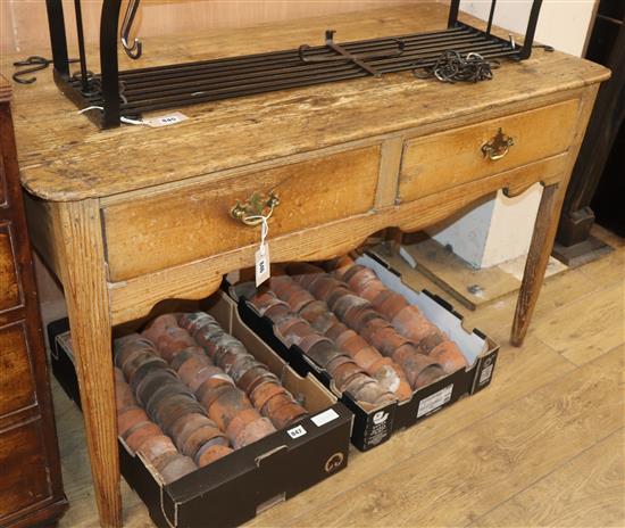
Prompt: The black cardboard box at pixel 421,398 or the drawer front at pixel 215,200: which one is nearer the camera?
(1) the drawer front
(2) the black cardboard box
Response: 1

Prompt: The string tag at pixel 263,255 or the spot at pixel 544,67: which one is nearer the camera?
(1) the spot at pixel 544,67
(2) the string tag at pixel 263,255
Response: 2

Prompt: The terracotta flower pot at pixel 367,390 or the spot at pixel 88,393: which one is nearer the camera?
(1) the terracotta flower pot at pixel 367,390
(2) the spot at pixel 88,393
Response: 2

Prompt: The spot at pixel 285,303 or the paper price tag at pixel 166,120: which one is nearer the camera?
(1) the paper price tag at pixel 166,120
(2) the spot at pixel 285,303
Response: 1

Prompt: Roughly how far is the paper price tag at pixel 166,120 from the drawer front at pixel 215,200 in the actual scene?
(1) 1.0 feet
(2) 0.6 feet
Response: 2

Prompt: What depth would a depth sensor at the camera report for the spot at pixel 452,381?
(1) 34.0 feet
(2) 69.3 feet
(3) 16.7 feet
(4) 8.2 feet
Response: 4

Prompt: Compute the norm of the vector from the string tag at pixel 263,255 to the black cardboard box at pixel 421,398.
(1) 0.5 feet
(2) 1.9 feet
(3) 1.0 feet
(4) 3.7 feet
Response: 2

